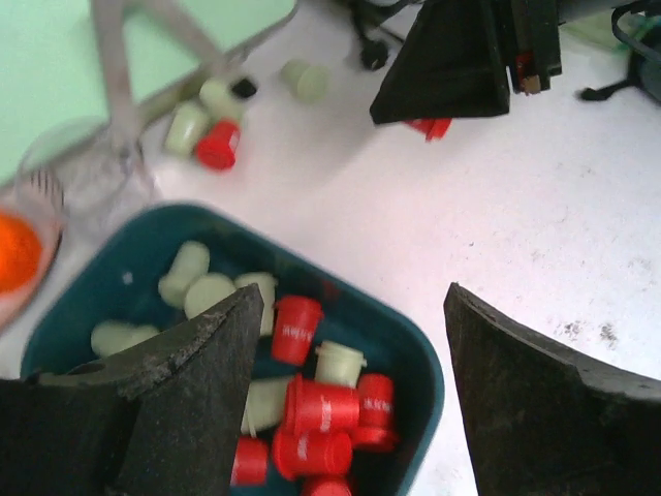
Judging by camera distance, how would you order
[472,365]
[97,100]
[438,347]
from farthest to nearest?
[97,100] > [438,347] > [472,365]

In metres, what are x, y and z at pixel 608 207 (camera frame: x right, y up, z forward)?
(0.241, 0.037, 0.347)

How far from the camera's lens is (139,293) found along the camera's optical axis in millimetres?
316

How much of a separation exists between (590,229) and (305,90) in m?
0.286

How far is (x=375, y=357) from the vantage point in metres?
0.294

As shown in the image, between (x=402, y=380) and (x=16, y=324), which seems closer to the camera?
(x=402, y=380)

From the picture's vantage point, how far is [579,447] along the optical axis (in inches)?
2.60

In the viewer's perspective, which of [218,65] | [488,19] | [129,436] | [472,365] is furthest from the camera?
[218,65]

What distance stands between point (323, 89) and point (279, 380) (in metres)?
0.286

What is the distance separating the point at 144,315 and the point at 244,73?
254mm

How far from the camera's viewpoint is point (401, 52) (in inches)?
8.13

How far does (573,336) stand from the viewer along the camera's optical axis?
0.301 meters

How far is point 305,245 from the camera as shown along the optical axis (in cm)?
34.0

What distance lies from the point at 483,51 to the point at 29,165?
0.340 metres

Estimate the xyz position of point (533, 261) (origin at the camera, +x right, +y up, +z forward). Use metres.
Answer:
(0.165, -0.010, 0.327)

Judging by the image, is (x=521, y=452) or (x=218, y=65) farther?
(x=218, y=65)

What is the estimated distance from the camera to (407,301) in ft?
1.039

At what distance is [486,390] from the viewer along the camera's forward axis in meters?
0.103

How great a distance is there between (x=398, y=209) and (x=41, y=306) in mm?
304

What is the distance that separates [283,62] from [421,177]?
201 mm

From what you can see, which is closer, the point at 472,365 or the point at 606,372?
the point at 606,372

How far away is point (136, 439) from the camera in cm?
6.2

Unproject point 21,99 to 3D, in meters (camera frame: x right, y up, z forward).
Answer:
(-0.231, 0.112, 0.299)
